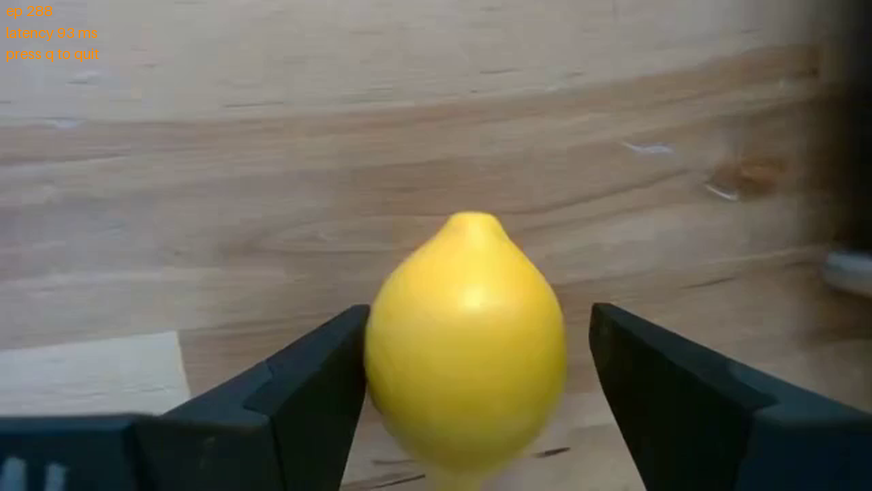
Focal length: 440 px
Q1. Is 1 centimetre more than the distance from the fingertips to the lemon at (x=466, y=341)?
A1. No.

